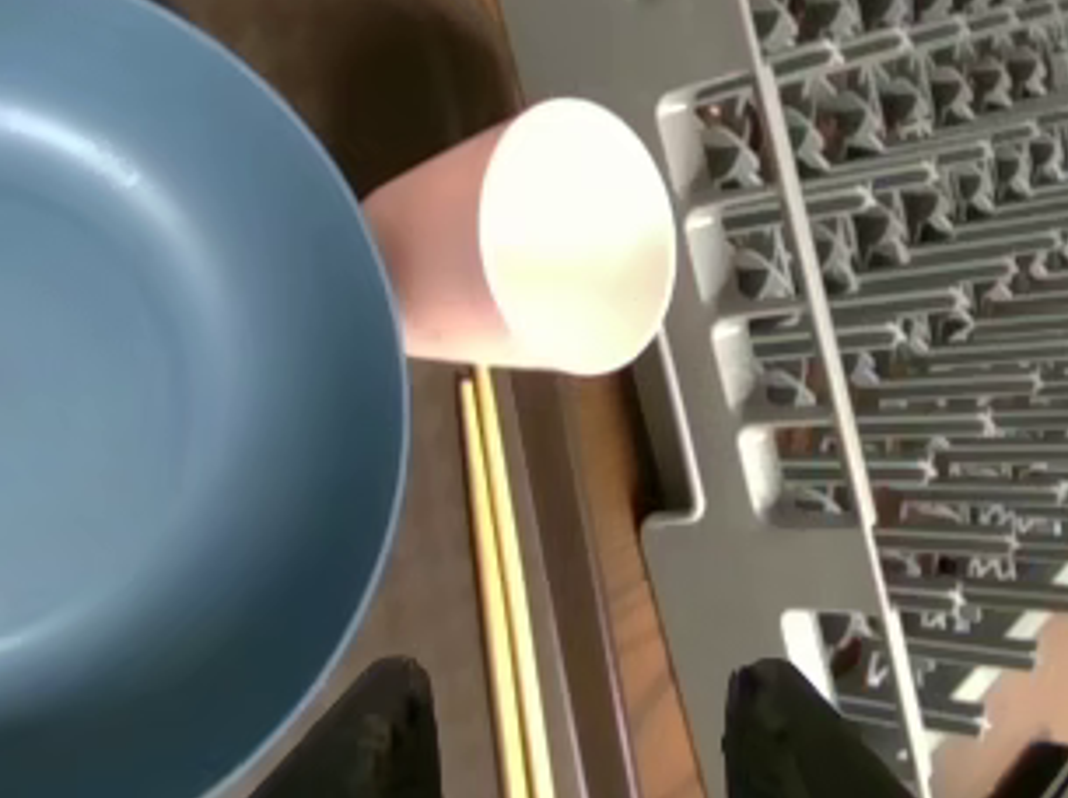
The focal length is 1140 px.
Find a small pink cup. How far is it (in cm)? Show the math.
Pixel: (523, 229)
Opposite edges: (396, 292), (671, 207)
Size in pixels = sqrt((671 - 396)**2 + (292 - 207)**2) = 288 px
True size ~ 8.6 cm
Distance = focal length * true size / size in pixels = 1140 * 8.6 / 288 = 34.0 cm
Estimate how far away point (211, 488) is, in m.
0.313
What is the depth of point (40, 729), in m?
0.271
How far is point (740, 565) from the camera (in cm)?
41.9
